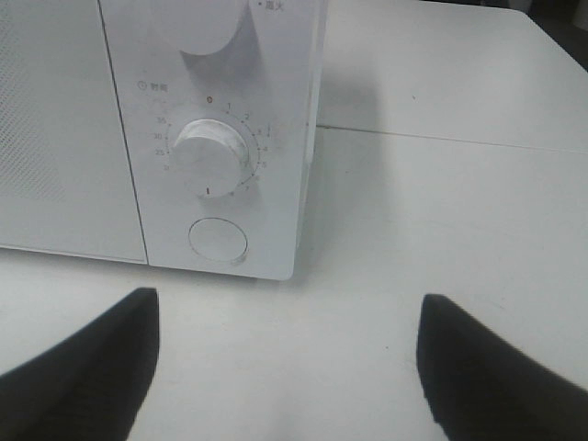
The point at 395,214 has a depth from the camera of 379 mm.
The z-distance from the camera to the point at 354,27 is 772 mm.
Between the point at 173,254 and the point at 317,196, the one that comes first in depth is the point at 173,254.
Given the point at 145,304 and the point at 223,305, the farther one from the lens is the point at 223,305.
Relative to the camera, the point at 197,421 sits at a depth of 229 mm.
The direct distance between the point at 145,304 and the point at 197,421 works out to 152 mm.
